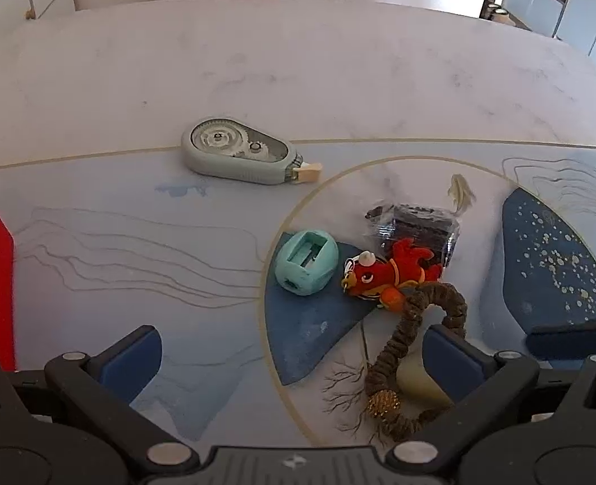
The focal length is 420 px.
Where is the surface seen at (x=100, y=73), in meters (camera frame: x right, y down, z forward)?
(-0.187, -0.159, 0.344)

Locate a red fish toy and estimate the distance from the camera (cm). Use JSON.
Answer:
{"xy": [386, 273], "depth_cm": 21.1}

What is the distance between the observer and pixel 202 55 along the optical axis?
367 mm

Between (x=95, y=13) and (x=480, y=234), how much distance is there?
19.93 inches

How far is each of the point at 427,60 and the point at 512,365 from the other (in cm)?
38.7

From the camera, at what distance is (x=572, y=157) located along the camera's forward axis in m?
0.327

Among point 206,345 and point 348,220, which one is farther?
point 348,220

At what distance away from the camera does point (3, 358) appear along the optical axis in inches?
6.61

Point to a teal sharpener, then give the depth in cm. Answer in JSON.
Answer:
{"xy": [306, 261], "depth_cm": 22.2}

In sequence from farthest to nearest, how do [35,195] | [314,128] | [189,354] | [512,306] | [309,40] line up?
1. [309,40]
2. [314,128]
3. [35,195]
4. [512,306]
5. [189,354]

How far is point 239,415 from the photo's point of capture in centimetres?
18.2

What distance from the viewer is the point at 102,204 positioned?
250 mm

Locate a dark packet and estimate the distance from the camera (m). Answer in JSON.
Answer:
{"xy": [416, 227], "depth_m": 0.223}

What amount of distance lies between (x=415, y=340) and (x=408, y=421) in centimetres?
4.3

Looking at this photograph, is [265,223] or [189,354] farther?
[265,223]

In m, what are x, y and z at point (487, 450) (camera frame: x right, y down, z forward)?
(0.031, 0.034, 0.058)

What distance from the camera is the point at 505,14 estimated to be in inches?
91.83

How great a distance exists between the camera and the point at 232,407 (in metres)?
0.184

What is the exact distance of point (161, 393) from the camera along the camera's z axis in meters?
0.185

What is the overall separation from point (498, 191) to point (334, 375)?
0.618ft

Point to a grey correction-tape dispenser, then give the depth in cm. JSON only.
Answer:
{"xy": [236, 150], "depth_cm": 26.8}
